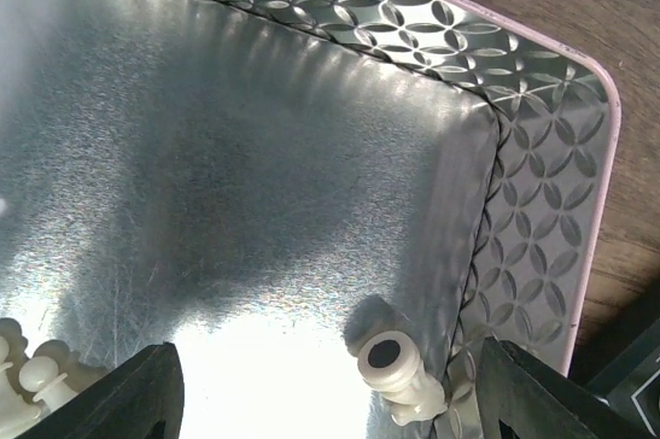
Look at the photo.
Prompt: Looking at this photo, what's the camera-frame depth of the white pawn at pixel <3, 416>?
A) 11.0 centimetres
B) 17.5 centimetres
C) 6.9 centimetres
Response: A) 11.0 centimetres

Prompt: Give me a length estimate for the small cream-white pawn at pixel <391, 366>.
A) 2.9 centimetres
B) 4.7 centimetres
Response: A) 2.9 centimetres

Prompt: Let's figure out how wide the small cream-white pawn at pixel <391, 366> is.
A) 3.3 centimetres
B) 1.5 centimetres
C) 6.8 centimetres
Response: B) 1.5 centimetres

